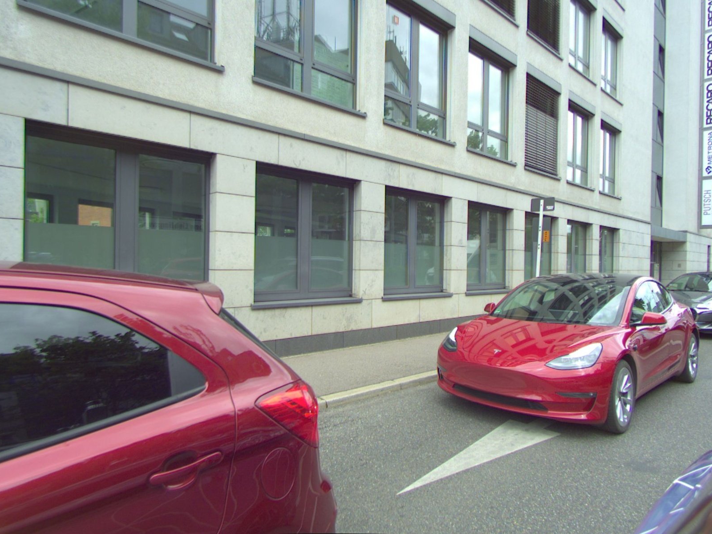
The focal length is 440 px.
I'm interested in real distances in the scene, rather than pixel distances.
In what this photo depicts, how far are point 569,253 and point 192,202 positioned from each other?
461 inches

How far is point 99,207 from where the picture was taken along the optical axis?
16.5 ft

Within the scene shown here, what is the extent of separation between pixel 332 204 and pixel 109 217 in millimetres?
7294

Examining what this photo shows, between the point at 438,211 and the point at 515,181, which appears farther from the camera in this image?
the point at 515,181

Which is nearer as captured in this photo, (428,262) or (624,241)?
(428,262)

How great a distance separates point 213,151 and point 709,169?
2989 centimetres

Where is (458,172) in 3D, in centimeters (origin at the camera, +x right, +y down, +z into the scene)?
(218, -195, 957)

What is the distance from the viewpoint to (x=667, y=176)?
986 inches

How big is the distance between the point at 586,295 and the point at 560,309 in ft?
6.24

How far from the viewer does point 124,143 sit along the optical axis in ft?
16.9

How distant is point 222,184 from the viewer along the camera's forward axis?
583 centimetres

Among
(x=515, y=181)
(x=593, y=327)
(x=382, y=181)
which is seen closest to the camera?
(x=593, y=327)

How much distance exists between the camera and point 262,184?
9.30 metres

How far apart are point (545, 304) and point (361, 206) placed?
3.29 m

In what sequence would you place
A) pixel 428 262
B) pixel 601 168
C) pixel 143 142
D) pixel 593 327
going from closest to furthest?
pixel 593 327
pixel 143 142
pixel 428 262
pixel 601 168

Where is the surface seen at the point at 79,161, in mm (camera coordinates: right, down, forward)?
(-4669, -1710, 7215)

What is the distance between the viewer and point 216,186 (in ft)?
19.0

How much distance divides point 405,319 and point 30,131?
20.8ft

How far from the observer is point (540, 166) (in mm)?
12609

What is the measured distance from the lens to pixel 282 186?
9.77m

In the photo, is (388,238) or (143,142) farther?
(388,238)

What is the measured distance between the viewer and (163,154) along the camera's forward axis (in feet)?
18.1

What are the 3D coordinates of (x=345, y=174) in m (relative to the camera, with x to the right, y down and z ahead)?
(-0.19, -1.48, 7.37)
